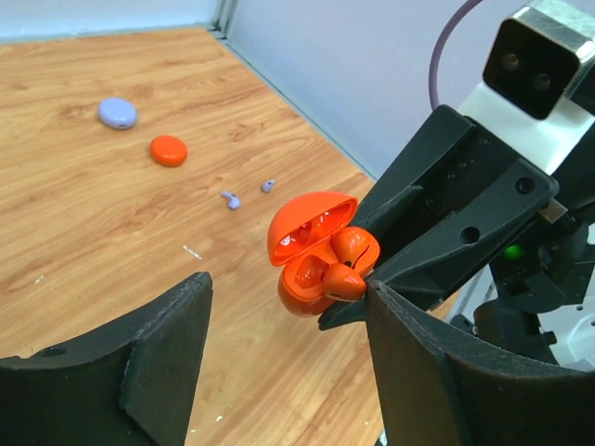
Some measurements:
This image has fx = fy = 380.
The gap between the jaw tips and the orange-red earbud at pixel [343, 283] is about 2 centimetres.
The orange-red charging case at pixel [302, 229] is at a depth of 16 centimetres.
